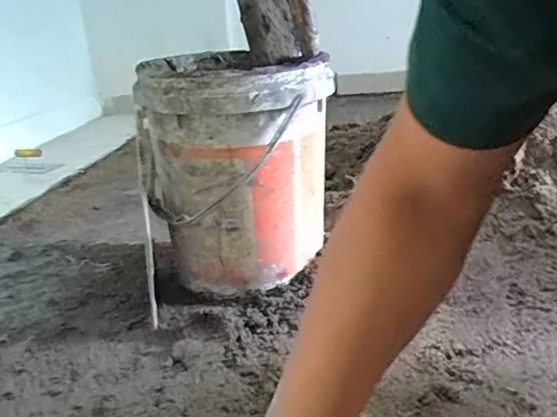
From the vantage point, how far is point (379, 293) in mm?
341

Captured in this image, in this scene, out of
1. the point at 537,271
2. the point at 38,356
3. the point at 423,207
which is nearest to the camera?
the point at 423,207

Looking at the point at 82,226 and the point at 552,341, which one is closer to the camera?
the point at 552,341

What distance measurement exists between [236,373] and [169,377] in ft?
0.287

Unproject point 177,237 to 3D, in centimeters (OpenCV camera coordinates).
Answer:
(-16.1, 4.6, 79.3)

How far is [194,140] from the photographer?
71.1 centimetres

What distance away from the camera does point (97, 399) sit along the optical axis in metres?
0.619

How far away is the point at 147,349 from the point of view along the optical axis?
70.7cm

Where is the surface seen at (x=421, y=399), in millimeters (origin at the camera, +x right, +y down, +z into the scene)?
(159, 212, 553)

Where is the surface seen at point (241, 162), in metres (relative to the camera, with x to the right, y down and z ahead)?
(-0.053, -0.066, 0.716)

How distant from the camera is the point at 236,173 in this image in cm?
72.2

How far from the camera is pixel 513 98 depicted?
0.251 metres

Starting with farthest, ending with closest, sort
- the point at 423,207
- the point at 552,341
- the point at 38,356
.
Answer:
the point at 38,356 > the point at 552,341 > the point at 423,207

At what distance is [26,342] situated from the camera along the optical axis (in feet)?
2.482

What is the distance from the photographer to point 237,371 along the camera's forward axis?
2.108 ft

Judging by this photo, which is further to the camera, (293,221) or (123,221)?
(123,221)

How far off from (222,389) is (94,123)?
7.441ft

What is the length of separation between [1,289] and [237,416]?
59.6cm

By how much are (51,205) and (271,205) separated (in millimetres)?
885

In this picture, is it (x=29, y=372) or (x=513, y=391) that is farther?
(x=29, y=372)

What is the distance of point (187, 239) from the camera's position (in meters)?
0.788

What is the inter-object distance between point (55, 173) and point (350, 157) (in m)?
1.011

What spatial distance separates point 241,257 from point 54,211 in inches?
31.03
